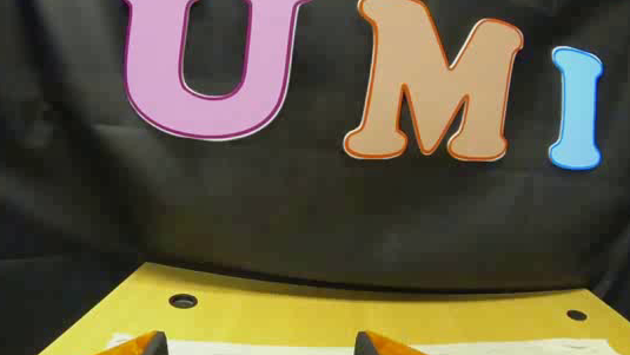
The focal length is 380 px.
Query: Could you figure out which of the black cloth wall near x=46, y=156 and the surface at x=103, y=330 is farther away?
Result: black cloth wall near x=46, y=156
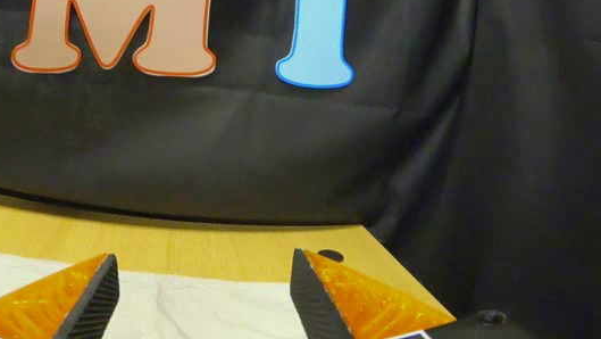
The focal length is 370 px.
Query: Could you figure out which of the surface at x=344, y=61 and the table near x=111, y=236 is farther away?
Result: surface at x=344, y=61
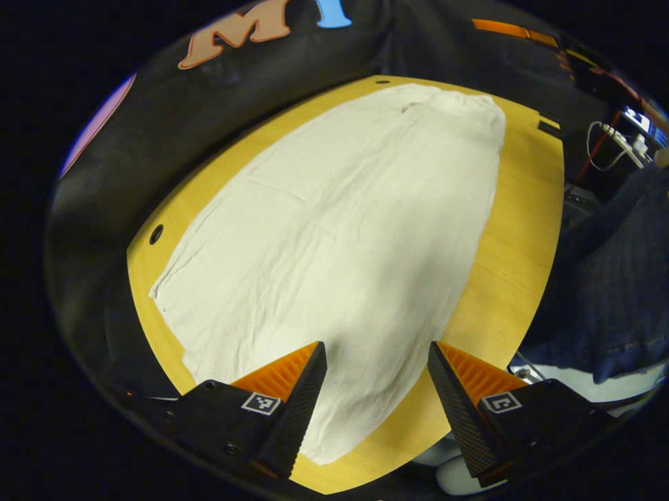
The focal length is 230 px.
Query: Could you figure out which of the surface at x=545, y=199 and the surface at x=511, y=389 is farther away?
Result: surface at x=545, y=199
